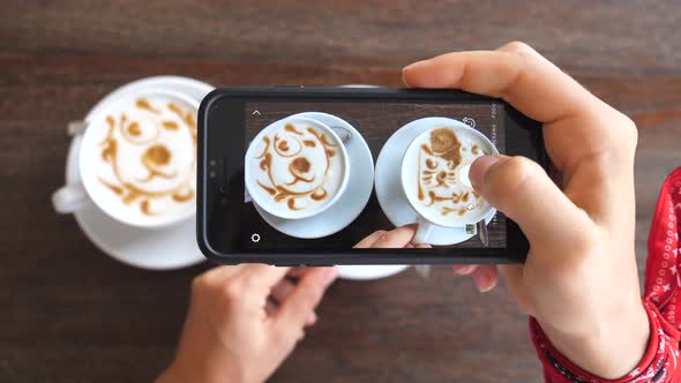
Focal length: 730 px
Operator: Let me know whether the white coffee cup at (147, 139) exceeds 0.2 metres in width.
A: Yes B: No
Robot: B
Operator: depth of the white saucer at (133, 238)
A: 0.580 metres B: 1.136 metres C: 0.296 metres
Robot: A
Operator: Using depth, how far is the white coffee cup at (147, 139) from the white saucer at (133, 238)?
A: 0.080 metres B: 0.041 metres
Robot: A
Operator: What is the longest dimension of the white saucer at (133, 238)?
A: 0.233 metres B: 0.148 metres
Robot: B
